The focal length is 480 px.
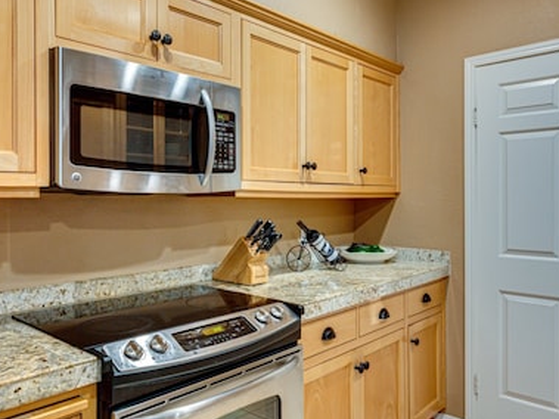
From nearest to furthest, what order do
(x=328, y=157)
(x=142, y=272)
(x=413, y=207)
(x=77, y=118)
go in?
(x=77, y=118)
(x=142, y=272)
(x=328, y=157)
(x=413, y=207)

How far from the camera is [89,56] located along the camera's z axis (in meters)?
1.44

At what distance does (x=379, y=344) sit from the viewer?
234cm

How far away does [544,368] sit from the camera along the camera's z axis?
270 cm

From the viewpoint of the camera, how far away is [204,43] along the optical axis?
6.17ft

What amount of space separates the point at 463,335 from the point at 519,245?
62cm

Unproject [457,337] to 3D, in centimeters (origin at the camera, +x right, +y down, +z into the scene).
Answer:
(104, 75, 298)

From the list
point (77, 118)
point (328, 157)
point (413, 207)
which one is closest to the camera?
point (77, 118)

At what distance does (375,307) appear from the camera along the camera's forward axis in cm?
229

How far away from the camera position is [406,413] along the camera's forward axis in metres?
2.59

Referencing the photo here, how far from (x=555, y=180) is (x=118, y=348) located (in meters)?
2.34

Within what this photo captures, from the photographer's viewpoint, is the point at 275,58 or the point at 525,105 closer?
the point at 275,58

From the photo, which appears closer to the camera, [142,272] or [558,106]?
[142,272]

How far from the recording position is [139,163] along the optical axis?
63.9 inches

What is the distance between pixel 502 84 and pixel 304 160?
1.25m

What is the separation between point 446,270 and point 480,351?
0.48m

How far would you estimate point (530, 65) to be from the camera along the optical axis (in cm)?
269

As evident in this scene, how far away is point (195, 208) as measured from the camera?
7.37 ft

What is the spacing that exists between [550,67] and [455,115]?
528 millimetres

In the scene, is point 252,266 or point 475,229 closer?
point 252,266

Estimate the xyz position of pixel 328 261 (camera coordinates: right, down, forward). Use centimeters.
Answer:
(25, 28, 264)

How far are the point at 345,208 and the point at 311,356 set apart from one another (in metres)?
1.52

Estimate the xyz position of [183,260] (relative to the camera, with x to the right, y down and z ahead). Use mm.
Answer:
(-442, 232, 2185)
